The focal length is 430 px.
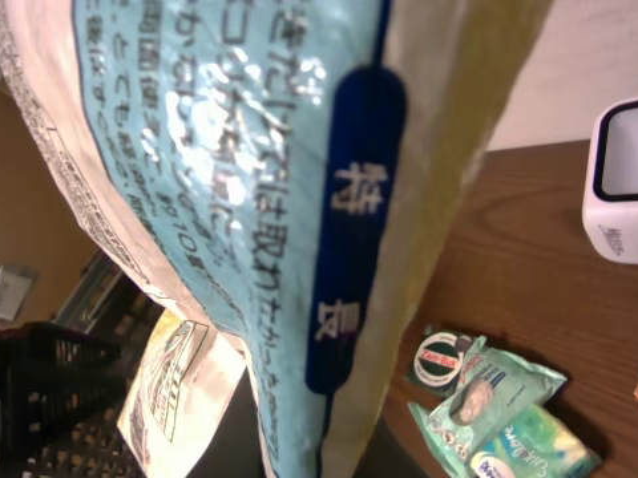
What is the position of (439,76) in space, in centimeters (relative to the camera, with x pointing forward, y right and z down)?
(5.0, 1.4, -1.9)

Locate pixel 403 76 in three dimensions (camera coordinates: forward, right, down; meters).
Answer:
(0.048, 0.009, -0.018)

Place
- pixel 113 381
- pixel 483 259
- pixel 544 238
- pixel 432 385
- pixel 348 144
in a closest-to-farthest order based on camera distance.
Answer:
pixel 348 144
pixel 113 381
pixel 432 385
pixel 544 238
pixel 483 259

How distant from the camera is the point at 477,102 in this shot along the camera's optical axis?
0.180ft

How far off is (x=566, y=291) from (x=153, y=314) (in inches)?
18.50

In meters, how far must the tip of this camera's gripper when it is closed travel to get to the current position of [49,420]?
0.28

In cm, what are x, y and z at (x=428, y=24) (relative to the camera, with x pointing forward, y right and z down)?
(4.7, 1.2, -2.3)

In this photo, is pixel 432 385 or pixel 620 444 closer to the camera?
pixel 620 444

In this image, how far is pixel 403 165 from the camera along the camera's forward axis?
0.05m

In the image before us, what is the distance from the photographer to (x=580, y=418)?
13.71 inches

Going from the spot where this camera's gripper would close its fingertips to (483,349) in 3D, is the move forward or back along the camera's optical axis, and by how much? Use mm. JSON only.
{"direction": "forward", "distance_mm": 312}

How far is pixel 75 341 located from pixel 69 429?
10.2cm

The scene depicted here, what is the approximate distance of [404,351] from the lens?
1.663 ft

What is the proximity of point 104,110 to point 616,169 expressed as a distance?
1.361 feet

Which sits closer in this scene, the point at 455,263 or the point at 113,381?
the point at 113,381

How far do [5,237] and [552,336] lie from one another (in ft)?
2.87

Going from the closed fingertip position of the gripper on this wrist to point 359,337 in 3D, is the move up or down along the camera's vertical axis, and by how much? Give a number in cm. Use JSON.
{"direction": "up", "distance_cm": 2.1}

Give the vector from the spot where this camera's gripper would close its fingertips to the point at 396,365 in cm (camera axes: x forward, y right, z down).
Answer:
(40.8, 9.5, 11.1)

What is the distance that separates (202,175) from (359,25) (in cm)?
2.7

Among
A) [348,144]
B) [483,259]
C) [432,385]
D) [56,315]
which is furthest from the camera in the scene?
[56,315]

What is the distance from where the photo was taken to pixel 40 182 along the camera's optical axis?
787 millimetres

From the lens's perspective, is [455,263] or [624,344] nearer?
[624,344]

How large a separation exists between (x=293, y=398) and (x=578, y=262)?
17.17 inches

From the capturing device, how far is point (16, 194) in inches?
30.18

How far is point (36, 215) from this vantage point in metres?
0.79

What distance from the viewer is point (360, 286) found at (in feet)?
0.19

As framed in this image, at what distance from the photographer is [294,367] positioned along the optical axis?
0.198 feet
